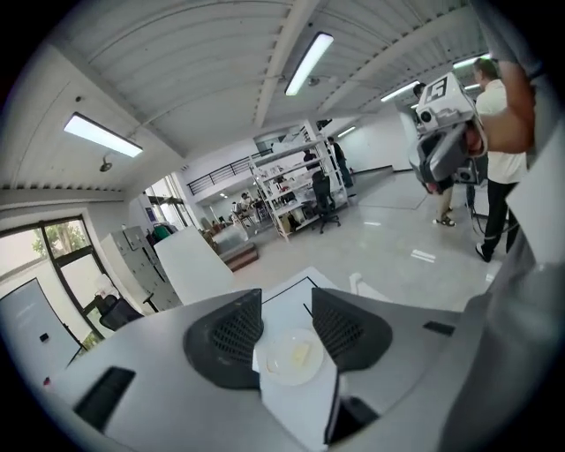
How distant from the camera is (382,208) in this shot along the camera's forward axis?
2434 mm

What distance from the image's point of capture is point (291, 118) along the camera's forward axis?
2949 millimetres

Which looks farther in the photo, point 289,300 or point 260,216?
point 260,216

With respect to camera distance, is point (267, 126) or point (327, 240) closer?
point (327, 240)

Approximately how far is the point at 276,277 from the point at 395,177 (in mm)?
5167

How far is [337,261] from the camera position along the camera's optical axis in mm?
1757

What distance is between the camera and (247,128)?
2.769 metres

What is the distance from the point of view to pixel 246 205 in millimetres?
4848

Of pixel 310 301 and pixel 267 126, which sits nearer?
pixel 310 301

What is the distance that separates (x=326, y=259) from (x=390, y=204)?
2.027 metres

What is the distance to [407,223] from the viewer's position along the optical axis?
5.489 feet

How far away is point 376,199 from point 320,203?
1769 millimetres

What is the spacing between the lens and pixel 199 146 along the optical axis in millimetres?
2523

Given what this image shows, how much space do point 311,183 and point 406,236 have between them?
2.214 meters

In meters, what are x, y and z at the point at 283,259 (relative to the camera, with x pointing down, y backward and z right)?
(0.633, -2.418, -0.011)

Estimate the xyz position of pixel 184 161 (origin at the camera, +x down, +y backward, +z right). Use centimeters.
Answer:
(-147.3, -248.2, -229.0)

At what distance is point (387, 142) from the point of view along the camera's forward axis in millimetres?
4067

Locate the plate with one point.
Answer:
(291,357)
